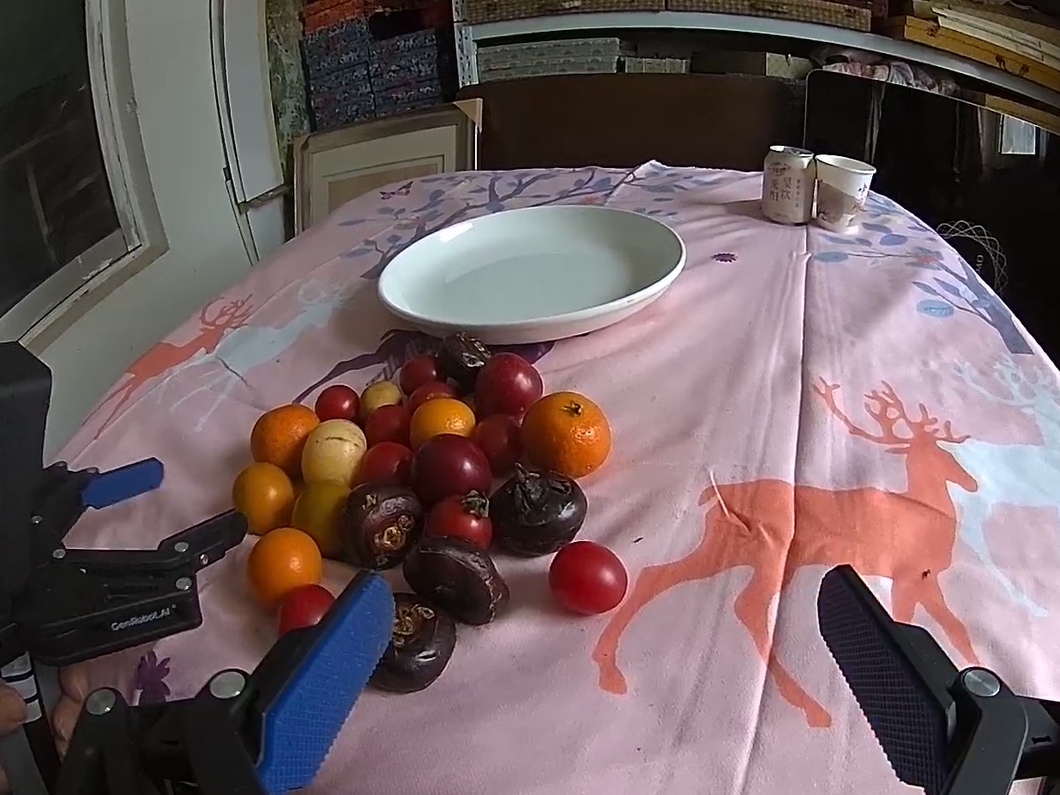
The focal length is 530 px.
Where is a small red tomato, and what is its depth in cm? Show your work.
Pixel: (588, 576)
Endpoints: (549, 577), (627, 577)
Size in pixels = 627 - 549 = 78 px
Real size ≈ 3.1 cm
Distance = focal length * real size / size in pixels = 530 * 3.1 / 78 = 21.1 cm
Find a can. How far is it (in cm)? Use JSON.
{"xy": [788, 170], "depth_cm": 54.0}
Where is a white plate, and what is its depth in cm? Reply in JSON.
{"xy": [521, 274], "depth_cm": 45.8}
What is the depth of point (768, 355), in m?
0.354
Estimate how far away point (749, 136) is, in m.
1.182
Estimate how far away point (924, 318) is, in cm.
38.2
